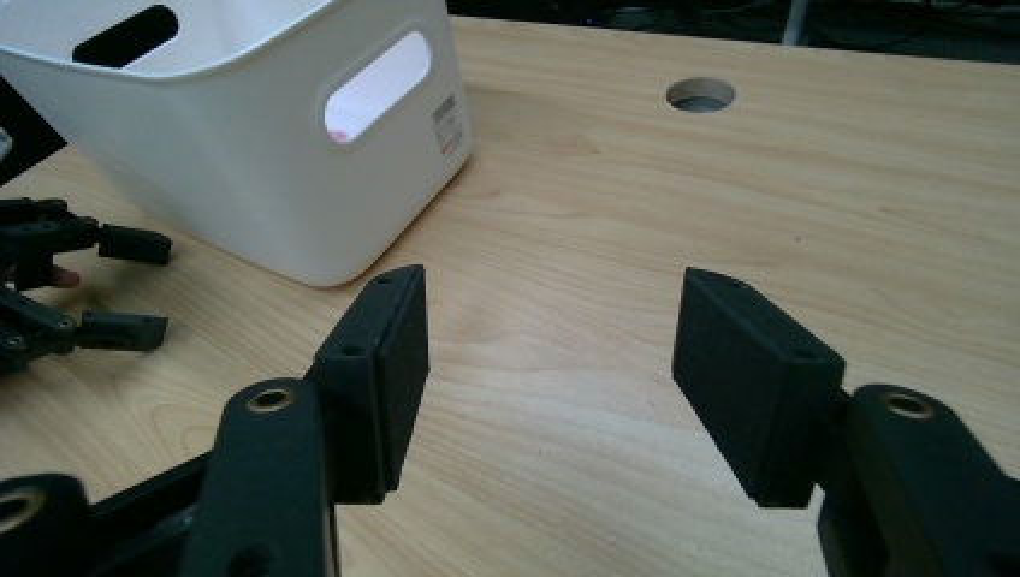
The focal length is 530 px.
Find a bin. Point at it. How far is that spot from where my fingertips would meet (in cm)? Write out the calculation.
Where the fingertips would meet: at (550, 318), depth ≈ 11.2 cm
Bin: at (268, 114), depth ≈ 22.9 cm
Forward = object depth − fingertip depth = 22.9 − 11.2 = 11.7 cm
Right of the fingertips ≈ -11.5 cm
Down from the fingertips ≈ -8.3 cm
Straight-line distance = √(forward² + right² + down²) = √(11.7² + (-11.5)² + (-8.3)²) = 18.4 cm
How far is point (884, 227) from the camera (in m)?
0.285
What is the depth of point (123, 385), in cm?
30.5
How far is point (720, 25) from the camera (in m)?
1.741
